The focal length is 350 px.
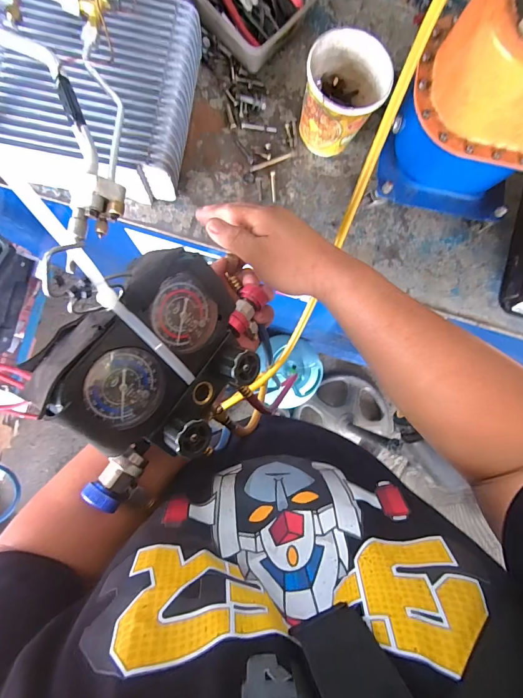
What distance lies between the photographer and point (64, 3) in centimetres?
38.9

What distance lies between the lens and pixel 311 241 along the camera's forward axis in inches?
12.80

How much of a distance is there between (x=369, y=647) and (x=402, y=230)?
52.7 centimetres

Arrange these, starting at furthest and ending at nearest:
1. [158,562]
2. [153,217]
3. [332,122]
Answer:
[153,217]
[332,122]
[158,562]

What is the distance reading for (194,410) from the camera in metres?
0.32

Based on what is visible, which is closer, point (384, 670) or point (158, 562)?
point (384, 670)

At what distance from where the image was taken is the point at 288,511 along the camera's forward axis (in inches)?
10.45

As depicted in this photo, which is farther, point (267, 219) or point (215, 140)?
point (215, 140)

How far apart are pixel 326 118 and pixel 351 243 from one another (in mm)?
167

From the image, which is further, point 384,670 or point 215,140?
point 215,140

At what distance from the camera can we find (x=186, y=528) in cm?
25.3

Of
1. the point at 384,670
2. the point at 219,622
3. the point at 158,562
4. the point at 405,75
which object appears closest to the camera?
the point at 384,670

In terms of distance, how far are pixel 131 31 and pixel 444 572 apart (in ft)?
1.97

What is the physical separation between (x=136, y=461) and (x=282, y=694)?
200 mm

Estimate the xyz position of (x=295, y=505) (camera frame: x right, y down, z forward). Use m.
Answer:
(0.026, 0.118, 0.267)

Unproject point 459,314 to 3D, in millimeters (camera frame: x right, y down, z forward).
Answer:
(303, -52, 542)

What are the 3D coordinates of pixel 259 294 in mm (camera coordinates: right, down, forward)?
(-2, -58, 373)

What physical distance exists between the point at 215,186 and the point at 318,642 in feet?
1.73

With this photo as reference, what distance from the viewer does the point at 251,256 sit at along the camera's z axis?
12.88 inches

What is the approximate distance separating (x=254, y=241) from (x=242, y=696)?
0.988 ft

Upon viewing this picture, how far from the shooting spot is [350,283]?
0.31 m

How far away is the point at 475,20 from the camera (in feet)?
1.11

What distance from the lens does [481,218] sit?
0.52 meters
